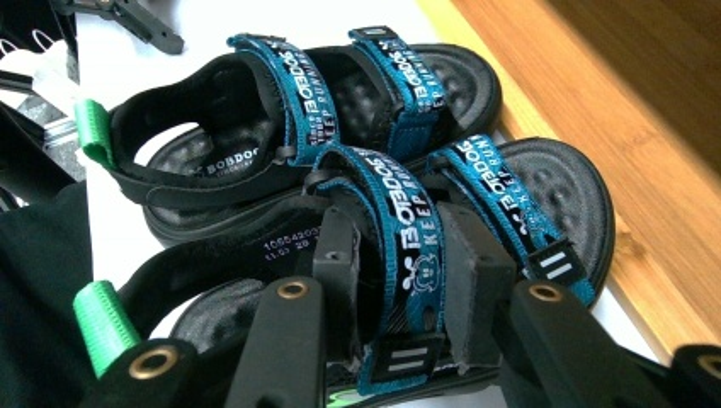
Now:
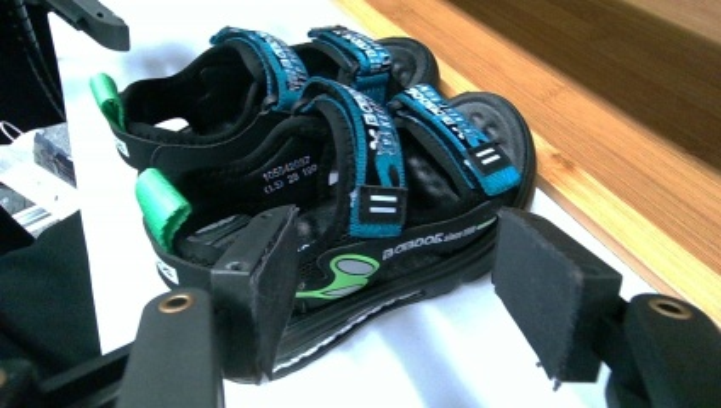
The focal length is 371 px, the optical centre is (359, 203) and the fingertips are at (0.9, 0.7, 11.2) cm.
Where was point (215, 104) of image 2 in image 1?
[230, 108]
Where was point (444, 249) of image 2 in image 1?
[476, 366]
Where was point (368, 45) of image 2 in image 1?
[419, 77]
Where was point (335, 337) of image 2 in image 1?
out of view
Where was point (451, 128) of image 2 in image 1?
[511, 215]
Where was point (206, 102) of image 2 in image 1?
[221, 105]
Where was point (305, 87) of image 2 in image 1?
[326, 151]
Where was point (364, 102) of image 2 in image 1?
[404, 203]
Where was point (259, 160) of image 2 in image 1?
[259, 232]
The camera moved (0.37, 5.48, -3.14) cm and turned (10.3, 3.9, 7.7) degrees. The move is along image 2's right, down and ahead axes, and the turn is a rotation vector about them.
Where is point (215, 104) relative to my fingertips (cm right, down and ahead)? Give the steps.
Same point in image 1: (230, 108)
Lens distortion: small
Without the rotation = (230, 108) rotated by (-10.3, -3.9, -7.7) degrees = (197, 195)
Shift in y = 195 - 104 = 91 px
Pixels from centre = 195 - 203 = -8 px
Depth = (focal length · move down - pixels from centre · move ahead) / shift = (371 · 5.48 - (-8) · (-3.14)) / 91 = (2033.08 - 25.12) / 91 = 2007.96 / 91 = 22.1 cm
Right of the camera = (x - centre x) · depth / focal length = (215 - 359) · 22.1 / 371 = -8.6 cm
Down from the camera = (y - centre y) · depth / focal length = (104 - 203) · 22.1 / 371 = -5.9 cm
Offset = (right, down, depth) - fingertips = (-8.6, -5.9, 22.1) - (0.9, 0.7, 11.2) = (-9.5, -6.6, 10.9) cm
If I closed now, would that point be between the fingertips? no
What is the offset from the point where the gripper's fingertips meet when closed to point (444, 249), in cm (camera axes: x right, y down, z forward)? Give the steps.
Same point in image 1: (476, 366)
Lens distortion: small
Without the rotation = (476, 366) rotated by (-10.3, -3.9, -7.7) degrees = (486, 431)
Shift in y = 431 - 249 = 182 px
Pixels from centre = 431 - 203 = 228 px
Depth = (focal length · move down - pixels from centre · move ahead) / shift = (371 · 5.48 - 228 · (-3.14)) / 182 = (2033.08 - (-715.92)) / 182 = 2749 / 182 = 15.1 cm
Right of the camera = (x - centre x) · depth / focal length = (444 - 359) · 15.1 / 371 = 3.5 cm
Down from the camera = (y - centre y) · depth / focal length = (249 - 203) · 15.1 / 371 = 1.9 cm
Offset = (right, down, depth) - fingertips = (3.5, 1.9, 15.1) - (0.9, 0.7, 11.2) = (2.6, 1.2, 3.9) cm
If I closed now, would that point be between the fingertips? no
